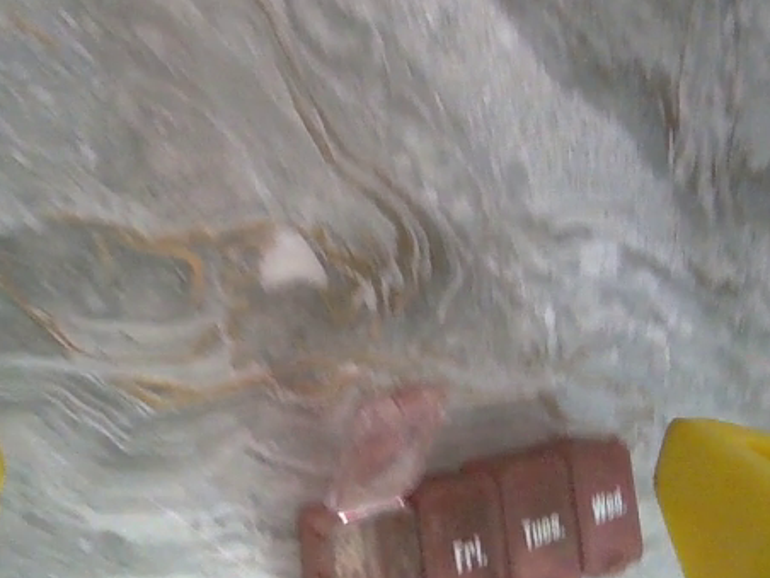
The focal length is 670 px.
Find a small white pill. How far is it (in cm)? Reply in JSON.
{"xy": [288, 260], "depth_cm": 19.8}
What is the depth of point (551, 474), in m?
0.202
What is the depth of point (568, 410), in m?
0.240
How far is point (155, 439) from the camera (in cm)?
17.3
